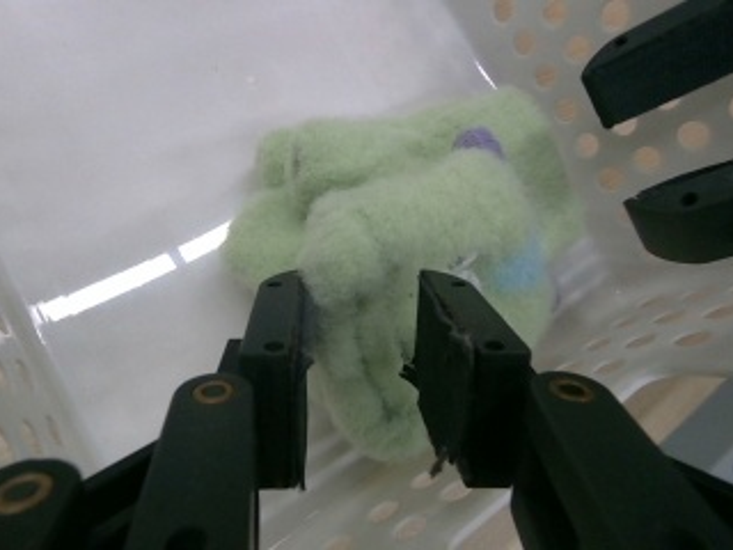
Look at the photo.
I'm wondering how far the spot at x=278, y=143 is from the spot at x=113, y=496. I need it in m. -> I get 0.123m.
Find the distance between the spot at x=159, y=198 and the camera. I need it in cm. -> Somewhere near 15.3cm.
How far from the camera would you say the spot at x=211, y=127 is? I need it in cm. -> It's about 16.5cm away.
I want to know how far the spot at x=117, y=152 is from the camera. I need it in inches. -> Maybe 6.0in.
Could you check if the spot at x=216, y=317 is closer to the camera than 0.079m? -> No
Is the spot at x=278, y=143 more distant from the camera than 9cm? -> Yes
